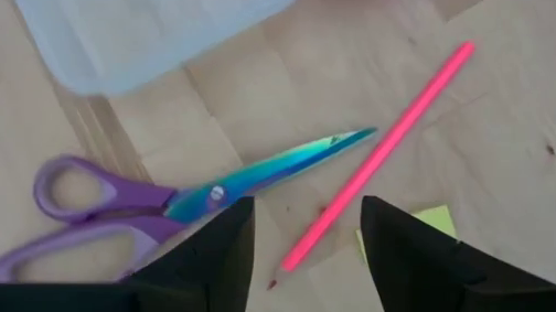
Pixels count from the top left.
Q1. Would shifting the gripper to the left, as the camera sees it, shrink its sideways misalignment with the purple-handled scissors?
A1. yes

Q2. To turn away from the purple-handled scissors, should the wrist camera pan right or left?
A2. right

